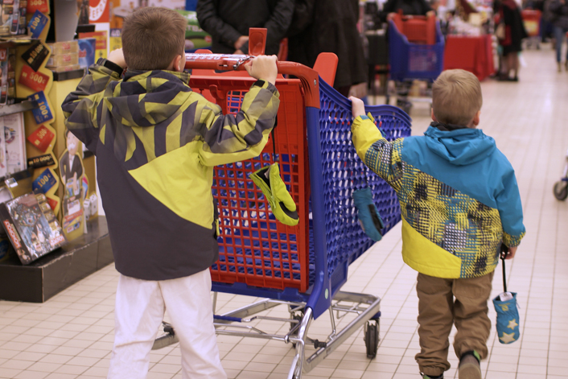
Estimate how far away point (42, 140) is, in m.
4.48
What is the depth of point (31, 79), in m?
4.35
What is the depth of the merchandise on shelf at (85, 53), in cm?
487.9
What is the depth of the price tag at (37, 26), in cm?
428.5
